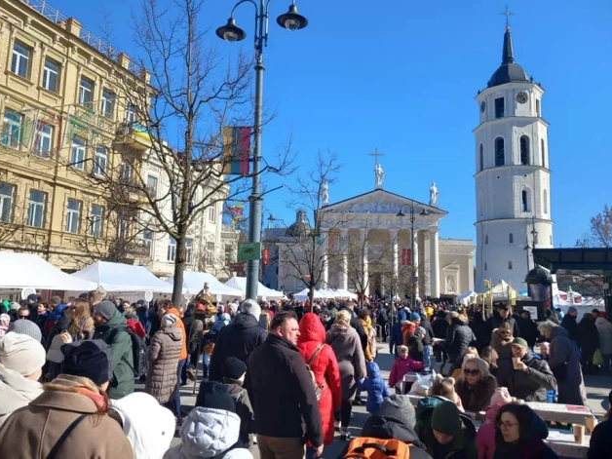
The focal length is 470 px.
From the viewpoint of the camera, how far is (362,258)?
35.6 meters

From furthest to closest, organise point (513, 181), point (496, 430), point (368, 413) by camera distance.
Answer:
point (513, 181) > point (368, 413) > point (496, 430)

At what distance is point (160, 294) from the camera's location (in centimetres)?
2585

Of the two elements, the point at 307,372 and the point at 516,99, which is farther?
the point at 516,99

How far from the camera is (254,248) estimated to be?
8831mm

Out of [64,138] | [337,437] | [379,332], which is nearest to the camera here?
[337,437]

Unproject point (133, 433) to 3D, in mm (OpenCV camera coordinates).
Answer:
(-1050, 1237, 2892)

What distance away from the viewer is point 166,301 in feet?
30.2

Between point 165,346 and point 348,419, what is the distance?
9.64 feet

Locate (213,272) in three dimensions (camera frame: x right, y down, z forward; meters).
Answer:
(-8.20, 3.82, 42.37)

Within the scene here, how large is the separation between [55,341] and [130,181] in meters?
7.03

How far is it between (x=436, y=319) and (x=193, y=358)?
8367mm

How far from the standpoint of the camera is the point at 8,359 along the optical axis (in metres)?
3.13

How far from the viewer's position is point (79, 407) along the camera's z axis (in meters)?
2.03

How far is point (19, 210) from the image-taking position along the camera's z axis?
23.1m

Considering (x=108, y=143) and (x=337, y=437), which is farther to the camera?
(x=108, y=143)

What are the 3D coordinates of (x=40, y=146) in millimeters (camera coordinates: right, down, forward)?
(-12501, -3899, 22474)

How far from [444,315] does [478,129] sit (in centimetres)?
5980

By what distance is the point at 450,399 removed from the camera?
186 inches

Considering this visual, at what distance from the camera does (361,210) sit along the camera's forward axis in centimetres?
7672

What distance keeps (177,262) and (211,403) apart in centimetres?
786

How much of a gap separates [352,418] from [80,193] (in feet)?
77.4

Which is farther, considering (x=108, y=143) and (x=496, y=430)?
(x=108, y=143)
